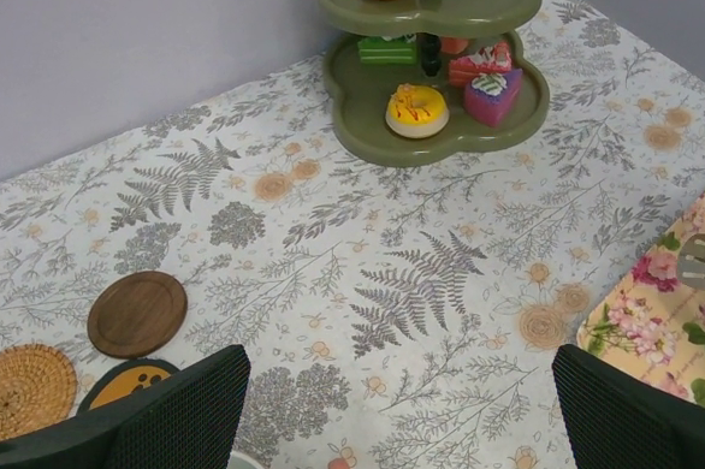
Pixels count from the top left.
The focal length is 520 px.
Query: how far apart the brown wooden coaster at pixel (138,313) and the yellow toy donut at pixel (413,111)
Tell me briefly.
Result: That's roughly 34.0 cm.
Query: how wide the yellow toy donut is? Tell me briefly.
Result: I'd estimate 6.7 cm.
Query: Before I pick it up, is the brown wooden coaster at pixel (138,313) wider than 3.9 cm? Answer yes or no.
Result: Yes
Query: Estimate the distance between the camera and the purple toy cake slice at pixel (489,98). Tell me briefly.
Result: It's 55.9 cm away.
